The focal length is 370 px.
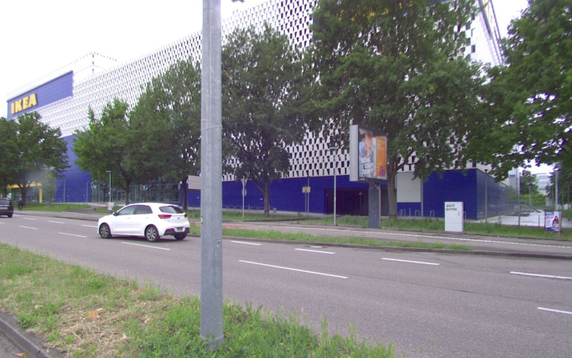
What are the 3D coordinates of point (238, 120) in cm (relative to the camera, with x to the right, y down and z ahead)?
(-380, -443, 2899)

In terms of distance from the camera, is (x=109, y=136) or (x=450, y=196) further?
(x=109, y=136)

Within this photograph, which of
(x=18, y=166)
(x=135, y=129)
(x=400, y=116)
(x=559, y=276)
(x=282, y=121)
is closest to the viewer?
(x=559, y=276)

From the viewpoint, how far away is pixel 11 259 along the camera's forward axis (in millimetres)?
7462

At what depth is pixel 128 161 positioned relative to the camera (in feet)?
135

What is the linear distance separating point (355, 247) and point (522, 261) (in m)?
4.86

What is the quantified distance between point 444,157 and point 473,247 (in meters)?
12.8

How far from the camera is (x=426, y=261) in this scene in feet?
33.1

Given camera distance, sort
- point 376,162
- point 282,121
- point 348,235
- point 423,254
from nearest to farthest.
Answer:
point 423,254
point 348,235
point 376,162
point 282,121

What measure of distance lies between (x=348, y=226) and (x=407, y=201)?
12.6m

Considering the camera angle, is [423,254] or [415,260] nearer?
[415,260]

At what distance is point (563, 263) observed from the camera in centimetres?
1036

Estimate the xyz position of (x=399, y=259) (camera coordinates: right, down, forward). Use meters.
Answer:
(3.09, 2.15, 10.27)

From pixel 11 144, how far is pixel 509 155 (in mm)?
62365

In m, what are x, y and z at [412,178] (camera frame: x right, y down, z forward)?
(10.70, -0.01, 32.46)

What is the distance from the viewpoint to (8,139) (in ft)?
177

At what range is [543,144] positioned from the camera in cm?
2208

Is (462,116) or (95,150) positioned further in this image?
(95,150)

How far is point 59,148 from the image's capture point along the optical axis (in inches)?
2258

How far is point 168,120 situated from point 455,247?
3269cm

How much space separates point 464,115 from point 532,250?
12.4 meters

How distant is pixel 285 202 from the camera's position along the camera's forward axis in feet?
156

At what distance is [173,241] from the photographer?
41.4ft
